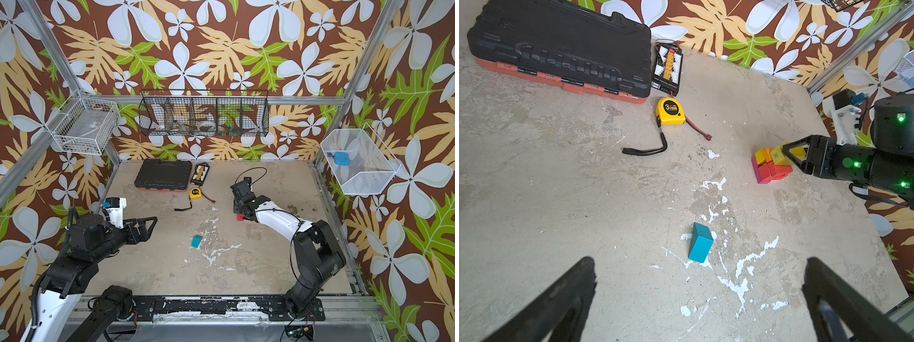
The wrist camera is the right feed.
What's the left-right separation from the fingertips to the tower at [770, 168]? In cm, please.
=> 16.1 cm right, approximately.
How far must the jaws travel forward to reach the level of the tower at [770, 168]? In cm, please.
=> 34.5 cm or so.
